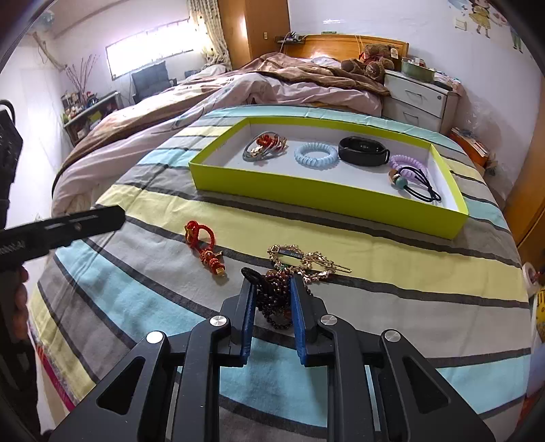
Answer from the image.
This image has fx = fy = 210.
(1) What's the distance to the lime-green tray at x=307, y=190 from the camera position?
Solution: around 17.1 cm
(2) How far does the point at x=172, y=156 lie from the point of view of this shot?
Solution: around 28.9 cm
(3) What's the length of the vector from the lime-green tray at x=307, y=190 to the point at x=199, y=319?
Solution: around 13.0 cm
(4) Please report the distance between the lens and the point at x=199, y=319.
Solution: around 12.7 cm
